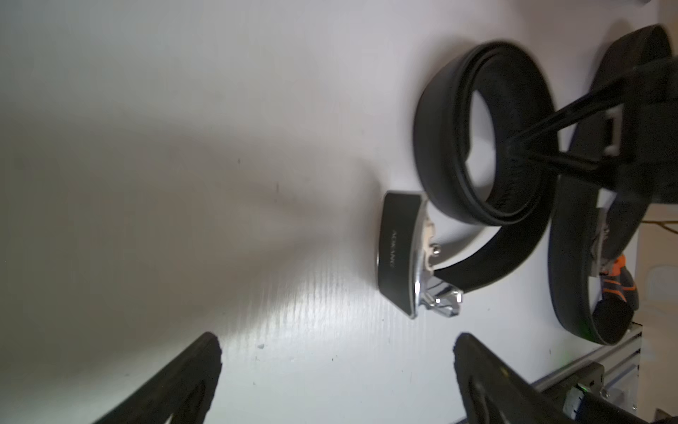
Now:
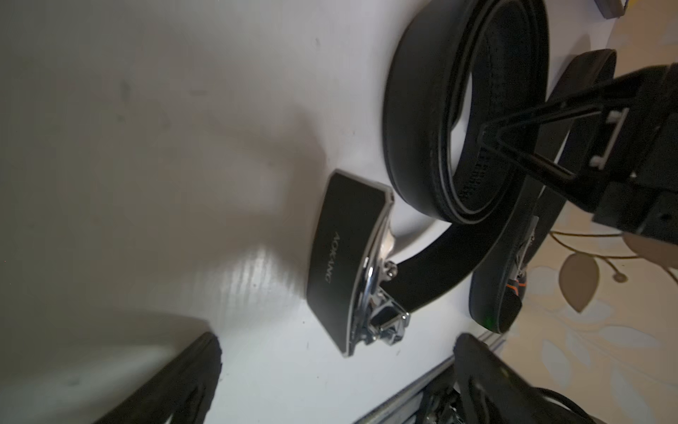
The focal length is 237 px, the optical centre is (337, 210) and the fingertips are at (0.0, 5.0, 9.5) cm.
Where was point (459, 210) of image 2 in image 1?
[494, 214]
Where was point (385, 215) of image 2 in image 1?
[422, 208]
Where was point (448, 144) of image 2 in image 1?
[465, 168]
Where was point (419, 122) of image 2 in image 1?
[440, 153]
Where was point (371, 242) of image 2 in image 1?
[416, 230]
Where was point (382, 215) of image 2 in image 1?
[420, 209]
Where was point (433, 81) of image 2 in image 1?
[443, 128]
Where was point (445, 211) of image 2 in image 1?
[480, 217]
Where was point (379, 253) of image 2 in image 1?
[423, 236]
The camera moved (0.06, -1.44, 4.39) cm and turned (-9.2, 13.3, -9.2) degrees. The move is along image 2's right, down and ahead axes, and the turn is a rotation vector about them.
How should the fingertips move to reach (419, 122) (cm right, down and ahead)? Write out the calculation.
Same point in image 1: (440, 153)
Lens distortion: small, but non-square pixels can throw off triangulation
Depth by eye ≈ 10.4 cm
Right of the camera ≈ 3.6 cm
Down from the camera ≈ -3.6 cm
From the fingertips = (right, down, depth) − fingertips = (3.6, -3.6, 10.4) − (0.0, 5.0, 9.5) = (3.6, -8.6, 0.9) cm
Is that point where the fingertips would close? no
